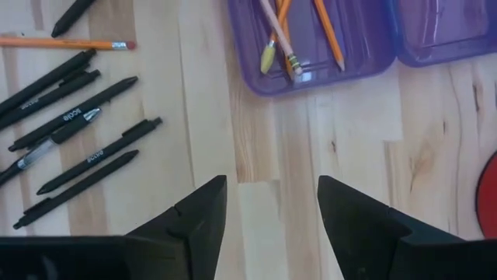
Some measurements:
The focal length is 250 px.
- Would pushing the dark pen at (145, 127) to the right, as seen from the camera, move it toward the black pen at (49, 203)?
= no
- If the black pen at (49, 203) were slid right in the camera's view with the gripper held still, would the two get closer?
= yes
